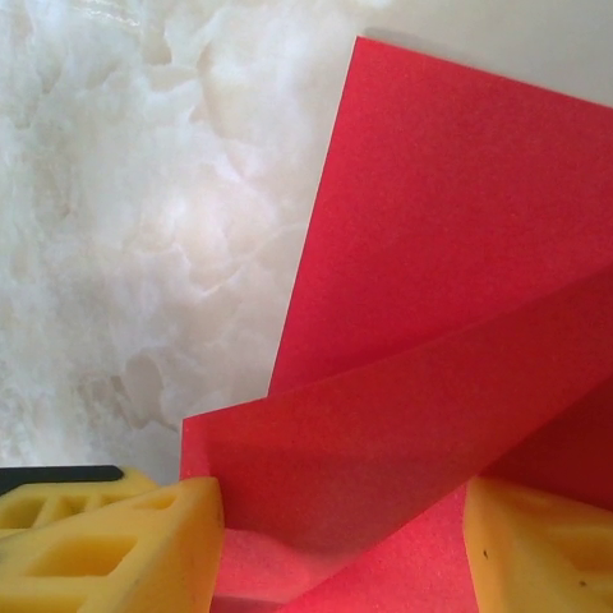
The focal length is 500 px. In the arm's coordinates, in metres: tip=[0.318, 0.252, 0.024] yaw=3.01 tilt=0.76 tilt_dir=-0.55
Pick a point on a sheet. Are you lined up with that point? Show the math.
Sheet: pixel (342, 543)
Spot straight below the gripper: (346, 501)
Offset right in the image ≈ -0.002 m
Offset up in the image ≈ -0.010 m
Image right, in the arm's axes = (cos(yaw), sin(yaw)) = (cos(3.01), sin(3.01)) = (-0.991, 0.131)
Image up, in the arm's axes = (-sin(yaw), cos(yaw)) = (-0.131, -0.991)
Move = offset right · image right + offset up · image up = -0.002 · (-0.991, 0.131) + (-0.010) · (-0.131, -0.991) = (0.003, 0.010) m
Target = tip + move = (0.318, 0.252) + (0.003, 0.010) = (0.321, 0.262) m
Length of the move = √(0.003² + 0.010²) = 0.010 m
Lined up (within 0.02 m)? 0.010 < 0.02, so yes
